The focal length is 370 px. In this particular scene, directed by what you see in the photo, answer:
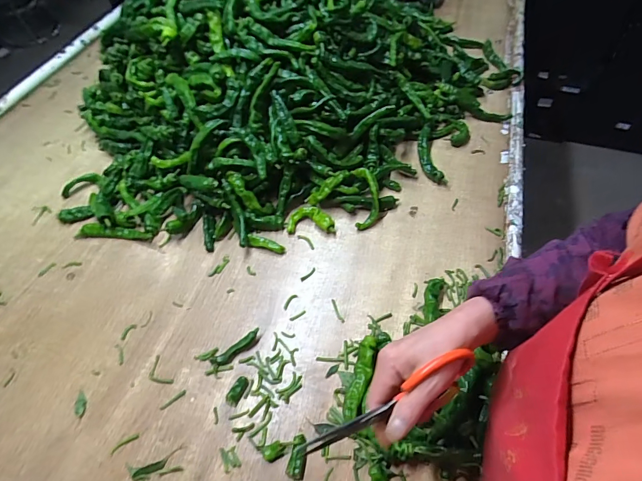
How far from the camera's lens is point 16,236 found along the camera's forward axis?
775 millimetres

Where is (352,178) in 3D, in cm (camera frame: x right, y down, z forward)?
(6.1, -11.6, 69.0)

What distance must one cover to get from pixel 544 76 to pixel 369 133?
1426mm

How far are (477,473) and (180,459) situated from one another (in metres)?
0.381

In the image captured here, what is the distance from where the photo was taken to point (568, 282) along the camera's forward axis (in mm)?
342

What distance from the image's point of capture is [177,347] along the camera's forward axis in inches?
23.39

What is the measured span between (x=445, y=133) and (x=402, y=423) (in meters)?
0.658

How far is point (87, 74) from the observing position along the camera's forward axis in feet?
3.564

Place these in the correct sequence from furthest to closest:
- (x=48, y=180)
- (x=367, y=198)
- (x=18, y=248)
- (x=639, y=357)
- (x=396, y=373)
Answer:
(x=48, y=180)
(x=18, y=248)
(x=367, y=198)
(x=396, y=373)
(x=639, y=357)

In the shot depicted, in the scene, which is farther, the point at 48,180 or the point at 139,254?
the point at 48,180

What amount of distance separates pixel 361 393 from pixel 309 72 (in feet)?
1.888

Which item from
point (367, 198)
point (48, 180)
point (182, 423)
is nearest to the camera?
point (182, 423)

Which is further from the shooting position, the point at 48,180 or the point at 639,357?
the point at 48,180

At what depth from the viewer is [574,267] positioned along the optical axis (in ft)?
1.124

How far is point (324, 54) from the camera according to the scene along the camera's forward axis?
2.341 feet

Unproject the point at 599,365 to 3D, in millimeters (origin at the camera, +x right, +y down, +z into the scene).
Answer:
(184, 83, 224)

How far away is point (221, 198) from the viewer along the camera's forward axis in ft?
2.221

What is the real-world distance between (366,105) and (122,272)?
0.539 meters

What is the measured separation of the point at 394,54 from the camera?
2.630 feet

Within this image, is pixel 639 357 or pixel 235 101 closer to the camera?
pixel 639 357

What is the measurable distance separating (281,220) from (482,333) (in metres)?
0.436

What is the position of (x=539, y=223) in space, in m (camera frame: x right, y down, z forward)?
(1.052, -0.084, 1.669)

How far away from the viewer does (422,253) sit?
63.7 centimetres
